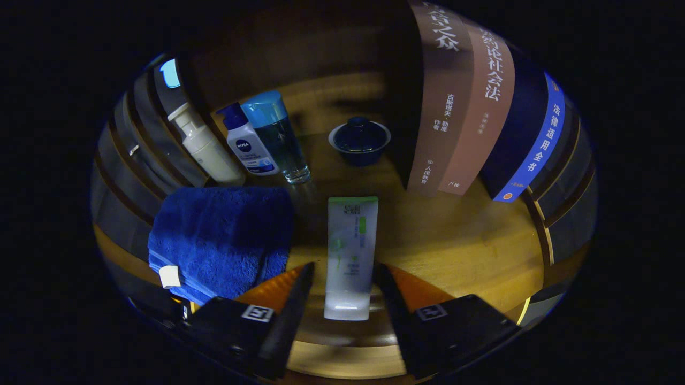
Of the countertop at [470, 251] and the towel at [225, 240], the one nearer the lens is the towel.
From where the picture was taken, point [391, 124] is about 26 cm away.
Straight-line distance, the towel at [225, 240] to the countertop at [470, 251]: 22 cm.
Looking through the camera, point [450, 225] is about 16 cm away.
Of the pair point [337, 166] and point [273, 91], the one farther out is point [337, 166].
